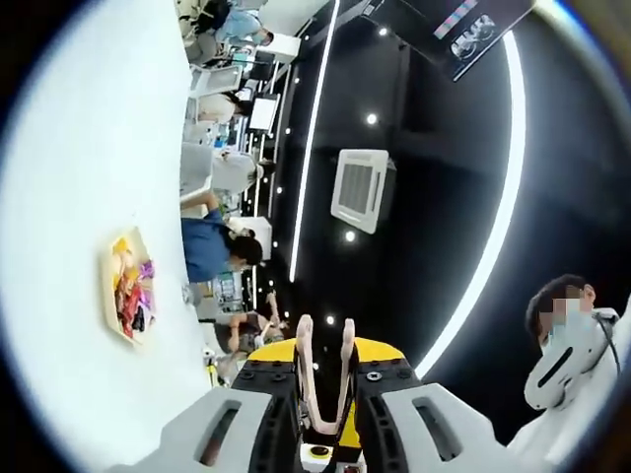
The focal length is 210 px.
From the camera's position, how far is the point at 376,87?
90.68 inches

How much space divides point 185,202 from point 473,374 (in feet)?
9.59

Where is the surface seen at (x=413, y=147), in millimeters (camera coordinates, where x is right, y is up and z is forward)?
(1045, 1073, 2025)

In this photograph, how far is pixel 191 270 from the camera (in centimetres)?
96.5

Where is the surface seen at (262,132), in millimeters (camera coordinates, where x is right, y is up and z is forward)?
(-806, 1515, 2527)

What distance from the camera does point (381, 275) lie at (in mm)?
2618

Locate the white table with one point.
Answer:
(79, 149)

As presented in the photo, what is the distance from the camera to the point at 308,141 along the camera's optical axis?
12.237 ft

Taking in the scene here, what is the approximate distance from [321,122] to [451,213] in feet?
9.45

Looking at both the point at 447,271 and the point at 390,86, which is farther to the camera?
the point at 390,86

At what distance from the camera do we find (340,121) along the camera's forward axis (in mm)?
3023

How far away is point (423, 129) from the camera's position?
73.80 inches

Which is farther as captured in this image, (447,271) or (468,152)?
(447,271)

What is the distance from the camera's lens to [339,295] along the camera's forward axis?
336.9cm

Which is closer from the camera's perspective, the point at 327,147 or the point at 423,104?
the point at 423,104

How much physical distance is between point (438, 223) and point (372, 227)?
0.75 m

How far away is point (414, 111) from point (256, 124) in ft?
6.61

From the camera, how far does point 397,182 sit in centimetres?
227.0
